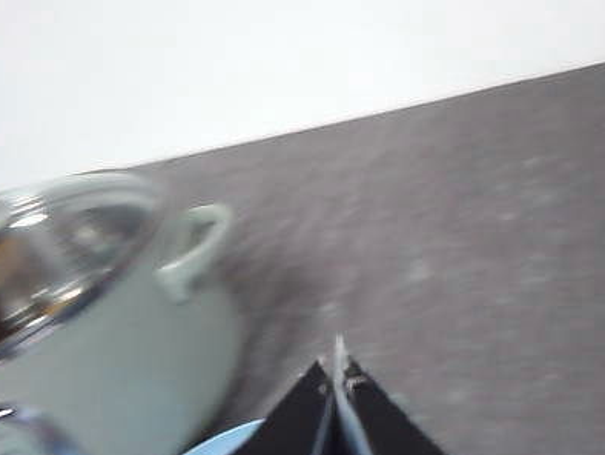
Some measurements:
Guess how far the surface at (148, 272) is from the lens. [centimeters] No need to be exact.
Approximately 39 centimeters

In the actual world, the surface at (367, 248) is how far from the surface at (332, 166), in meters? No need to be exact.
Approximately 0.18 meters

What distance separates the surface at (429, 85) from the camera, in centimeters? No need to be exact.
Approximately 78 centimeters

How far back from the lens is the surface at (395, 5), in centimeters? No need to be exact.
Approximately 74 centimeters

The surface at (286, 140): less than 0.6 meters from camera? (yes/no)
No

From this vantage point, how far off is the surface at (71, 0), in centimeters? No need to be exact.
Approximately 85 centimeters

